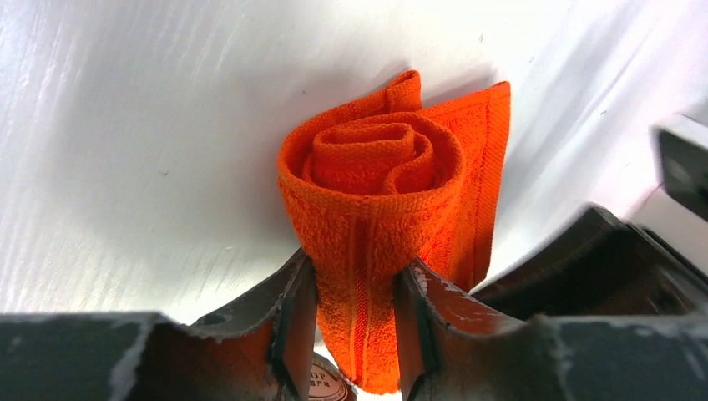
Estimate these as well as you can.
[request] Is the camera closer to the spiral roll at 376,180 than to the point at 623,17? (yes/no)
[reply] Yes.
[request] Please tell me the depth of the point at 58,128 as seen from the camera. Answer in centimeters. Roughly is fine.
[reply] The depth is 8 cm.
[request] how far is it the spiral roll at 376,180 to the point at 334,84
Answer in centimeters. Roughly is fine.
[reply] About 3 cm apart.
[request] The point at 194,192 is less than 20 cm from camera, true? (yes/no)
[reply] Yes.
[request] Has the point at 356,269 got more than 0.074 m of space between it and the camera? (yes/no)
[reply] Yes.
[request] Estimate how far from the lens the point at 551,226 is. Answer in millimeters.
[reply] I'd say 316 mm.
